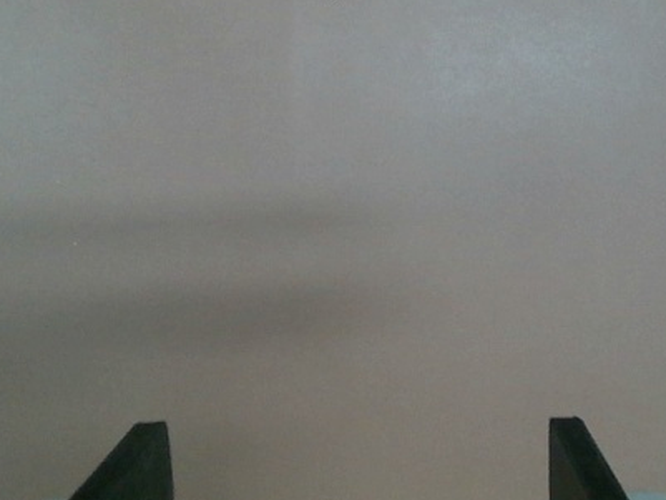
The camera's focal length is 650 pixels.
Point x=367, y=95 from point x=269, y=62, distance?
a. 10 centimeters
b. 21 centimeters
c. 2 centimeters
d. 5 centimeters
a. 10 centimeters
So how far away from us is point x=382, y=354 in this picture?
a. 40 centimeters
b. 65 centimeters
b. 65 centimeters
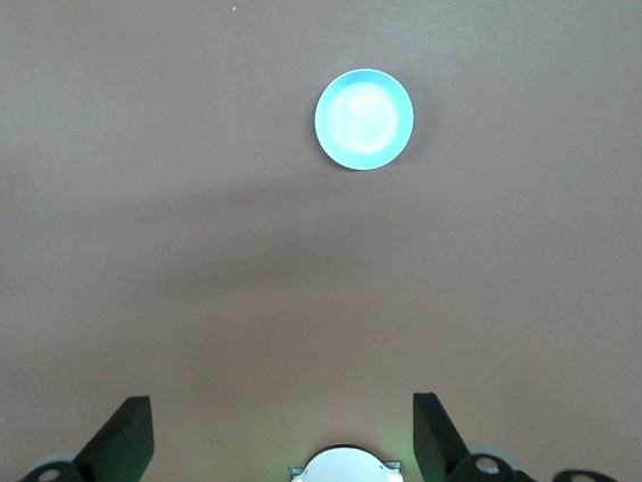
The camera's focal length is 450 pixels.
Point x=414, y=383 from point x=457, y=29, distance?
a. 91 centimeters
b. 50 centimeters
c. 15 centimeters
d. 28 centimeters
b. 50 centimeters
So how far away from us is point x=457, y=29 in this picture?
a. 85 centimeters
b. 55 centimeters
b. 55 centimeters
